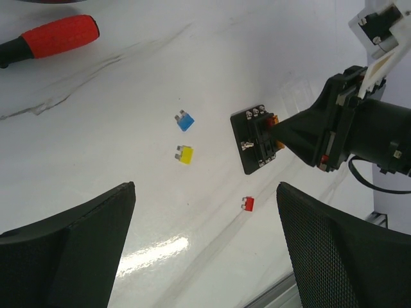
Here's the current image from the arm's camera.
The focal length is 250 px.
Input: how far ahead along the gripper direction is the red-handled screwdriver at (60, 34)
I need it in metres. Return JSON.
Output: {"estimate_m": 0.11}
Input: How far laterally do the gripper fingers have to travel to be aligned with the red-handled screwdriver at (60, 34), in metres? Return JSON. Count left as positive.
Output: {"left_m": 0.11}
